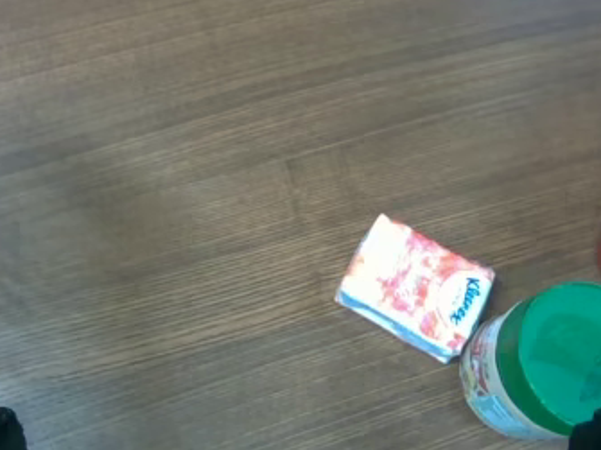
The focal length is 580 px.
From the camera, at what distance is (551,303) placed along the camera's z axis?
0.255 m

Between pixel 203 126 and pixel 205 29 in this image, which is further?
pixel 205 29

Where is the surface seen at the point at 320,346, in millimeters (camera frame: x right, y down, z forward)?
(11, 69, 326)

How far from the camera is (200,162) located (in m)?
0.365

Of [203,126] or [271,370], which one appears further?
[203,126]

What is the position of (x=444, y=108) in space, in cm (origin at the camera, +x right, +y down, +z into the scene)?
(9.6, -7.8, 38.8)

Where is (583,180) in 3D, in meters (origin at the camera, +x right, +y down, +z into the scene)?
(0.184, -0.029, 0.374)

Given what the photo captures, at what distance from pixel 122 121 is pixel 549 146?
10.95 inches

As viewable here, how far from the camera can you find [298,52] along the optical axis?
1.309 feet

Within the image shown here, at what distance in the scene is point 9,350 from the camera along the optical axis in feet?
1.043

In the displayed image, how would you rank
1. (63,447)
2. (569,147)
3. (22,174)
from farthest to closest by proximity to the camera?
(569,147)
(22,174)
(63,447)

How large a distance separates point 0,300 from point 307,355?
0.175 metres

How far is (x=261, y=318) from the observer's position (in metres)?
0.331

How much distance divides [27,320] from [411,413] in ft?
0.717

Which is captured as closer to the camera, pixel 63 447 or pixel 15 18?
pixel 63 447

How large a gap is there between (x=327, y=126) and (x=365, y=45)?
7.1 centimetres

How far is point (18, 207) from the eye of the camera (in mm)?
349

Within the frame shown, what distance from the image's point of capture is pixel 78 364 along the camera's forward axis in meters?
0.317

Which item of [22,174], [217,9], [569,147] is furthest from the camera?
[217,9]

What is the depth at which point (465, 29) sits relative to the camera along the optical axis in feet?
1.358

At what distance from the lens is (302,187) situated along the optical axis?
36.2 centimetres

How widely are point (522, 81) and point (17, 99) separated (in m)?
0.337

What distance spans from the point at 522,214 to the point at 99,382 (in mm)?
269
